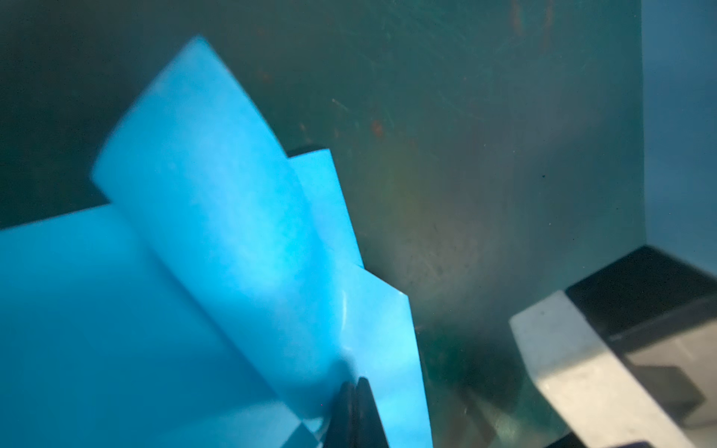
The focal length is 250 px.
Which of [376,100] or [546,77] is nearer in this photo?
[376,100]

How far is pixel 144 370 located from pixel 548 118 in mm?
246

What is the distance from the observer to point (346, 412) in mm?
73

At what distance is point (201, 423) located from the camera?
0.068 m

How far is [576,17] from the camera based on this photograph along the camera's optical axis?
19.7 cm

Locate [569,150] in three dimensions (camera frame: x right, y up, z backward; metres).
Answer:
(0.171, 0.061, -0.200)

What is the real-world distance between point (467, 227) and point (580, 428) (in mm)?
84

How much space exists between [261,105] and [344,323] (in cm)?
7.2

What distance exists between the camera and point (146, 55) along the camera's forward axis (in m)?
0.062

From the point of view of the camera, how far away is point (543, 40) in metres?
0.169

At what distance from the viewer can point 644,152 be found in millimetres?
335

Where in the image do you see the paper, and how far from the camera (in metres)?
[116,310], 0.059 metres

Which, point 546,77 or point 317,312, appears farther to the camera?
point 546,77

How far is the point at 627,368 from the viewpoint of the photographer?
6.1 cm

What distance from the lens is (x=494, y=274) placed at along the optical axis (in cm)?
15.0

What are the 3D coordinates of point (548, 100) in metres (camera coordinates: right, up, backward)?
(0.137, 0.088, -0.177)

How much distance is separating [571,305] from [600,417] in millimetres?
27
